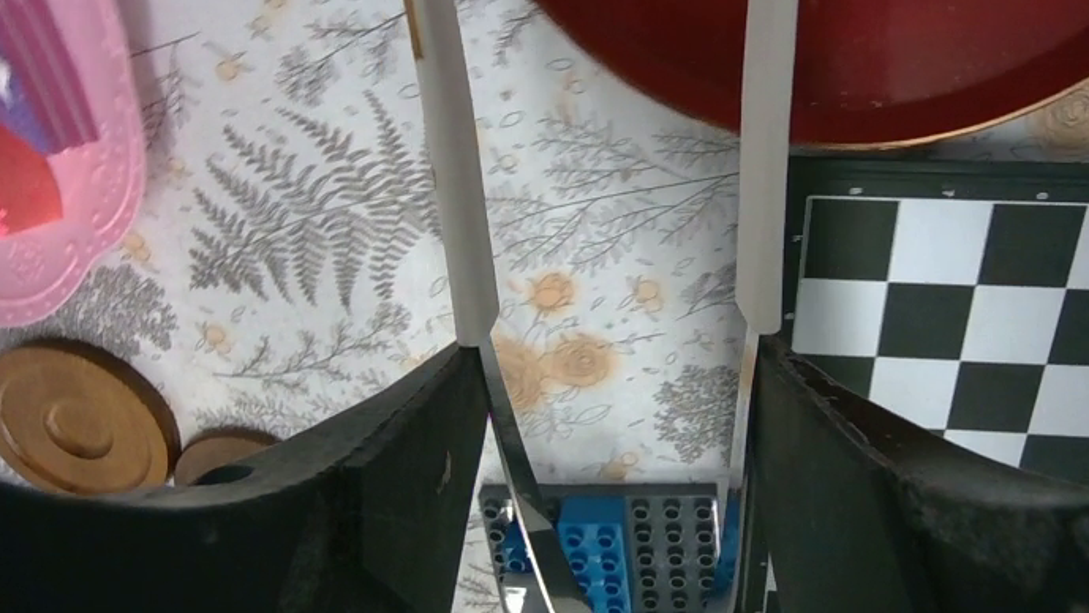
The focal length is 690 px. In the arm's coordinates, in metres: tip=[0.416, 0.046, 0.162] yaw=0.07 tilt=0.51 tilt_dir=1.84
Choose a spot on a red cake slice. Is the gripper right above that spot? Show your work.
Red cake slice: pixel (0, 190)
Spot straight below the gripper: (659, 168)
Gap right in the image ≈ -0.287 m
Gap up in the image ≈ -0.008 m
Image right, in the arm's axes = (cos(yaw), sin(yaw)) = (cos(0.07), sin(0.07)) = (0.998, 0.070)
Image up, in the arm's axes = (-sin(yaw), cos(yaw)) = (-0.070, 0.998)
Move = gap right × image right + gap up × image up = -0.287 × (0.998, 0.070) + (-0.008) × (-0.070, 0.998) = (-0.286, -0.028) m
Target = tip + move = (0.416, 0.046) + (-0.286, -0.028) = (0.130, 0.018) m
Length of the move = √((-0.286)² + (-0.028)²) = 0.287 m
Lined up (within 0.02 m)? 0.287 ≥ 0.02, so no
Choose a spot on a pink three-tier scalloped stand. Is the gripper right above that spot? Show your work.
Pink three-tier scalloped stand: pixel (15, 275)
Spot straight below the gripper: (659, 168)
Gap right in the image ≈ -0.319 m
Gap up in the image ≈ -0.058 m
Image right, in the arm's axes = (cos(yaw), sin(yaw)) = (cos(0.07), sin(0.07)) = (0.998, 0.070)
Image up, in the arm's axes = (-sin(yaw), cos(yaw)) = (-0.070, 0.998)
Move = gap right × image right + gap up × image up = -0.319 × (0.998, 0.070) + (-0.058) × (-0.070, 0.998) = (-0.314, -0.080) m
Target = tip + move = (0.416, 0.046) + (-0.314, -0.080) = (0.102, -0.034) m
Length of the move = √((-0.314)² + (-0.080)²) = 0.324 m
Lined up (within 0.02 m)? 0.324 ≥ 0.02, so no
